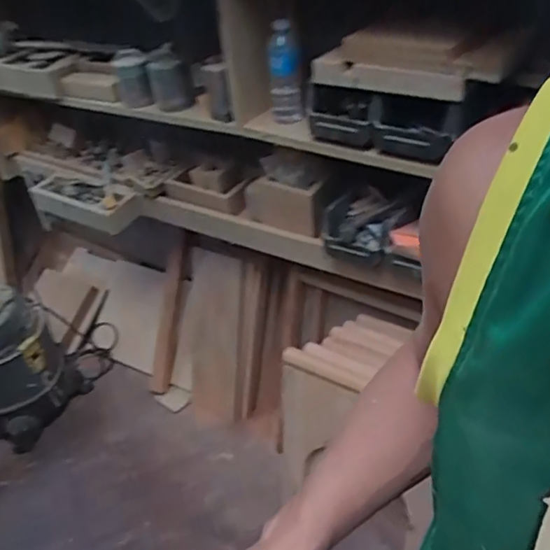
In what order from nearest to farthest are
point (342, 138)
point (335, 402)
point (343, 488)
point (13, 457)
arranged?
point (343, 488)
point (342, 138)
point (335, 402)
point (13, 457)

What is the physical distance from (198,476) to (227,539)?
8.10 inches

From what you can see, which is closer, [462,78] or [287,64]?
[462,78]

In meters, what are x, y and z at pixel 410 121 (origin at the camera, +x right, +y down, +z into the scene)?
(0.225, -0.256, 0.910)

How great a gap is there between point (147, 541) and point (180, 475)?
212 mm

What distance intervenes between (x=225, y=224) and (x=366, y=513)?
3.157ft

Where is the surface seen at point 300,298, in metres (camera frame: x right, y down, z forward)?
(0.065, 0.060, 1.401)

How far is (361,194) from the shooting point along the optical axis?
3.772 ft

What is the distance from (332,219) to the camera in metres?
1.126

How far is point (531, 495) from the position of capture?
24.2 cm

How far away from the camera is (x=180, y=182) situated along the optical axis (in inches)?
53.69

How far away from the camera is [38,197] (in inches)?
62.82

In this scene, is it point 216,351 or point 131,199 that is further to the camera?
point 216,351

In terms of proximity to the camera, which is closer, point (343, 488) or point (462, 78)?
point (343, 488)

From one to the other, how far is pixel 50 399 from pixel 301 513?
4.914 feet

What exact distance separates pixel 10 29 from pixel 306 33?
1127mm

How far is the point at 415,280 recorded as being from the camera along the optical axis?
101.6 cm

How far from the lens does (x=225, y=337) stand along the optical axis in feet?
5.497

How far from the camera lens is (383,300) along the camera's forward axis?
1238 millimetres

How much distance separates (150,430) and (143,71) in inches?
43.11

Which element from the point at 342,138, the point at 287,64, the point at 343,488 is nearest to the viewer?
the point at 343,488

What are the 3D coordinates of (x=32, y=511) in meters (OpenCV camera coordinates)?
(-0.694, 0.676, 1.564)

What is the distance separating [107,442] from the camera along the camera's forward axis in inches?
67.39
